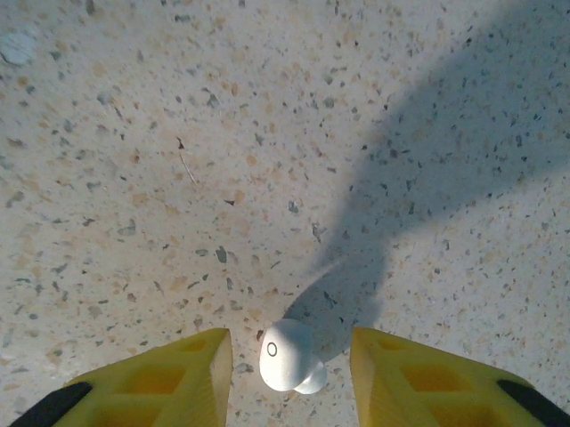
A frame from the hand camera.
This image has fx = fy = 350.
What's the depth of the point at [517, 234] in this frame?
14.3 cm
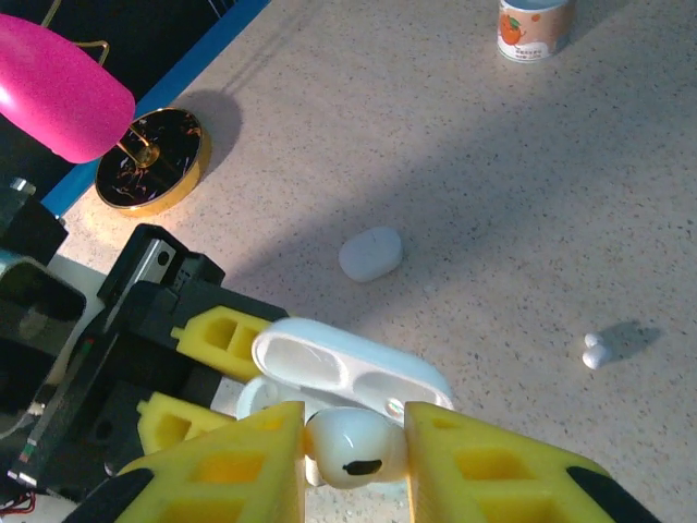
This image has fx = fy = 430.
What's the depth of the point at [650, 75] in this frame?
41.1 cm
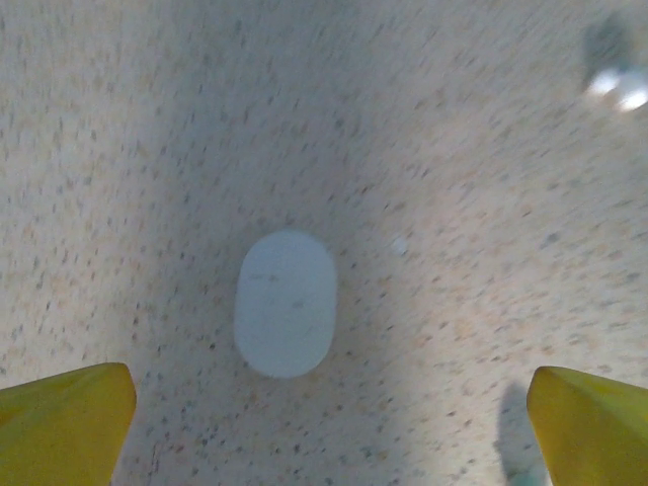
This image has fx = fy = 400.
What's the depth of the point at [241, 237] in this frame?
19.1 cm
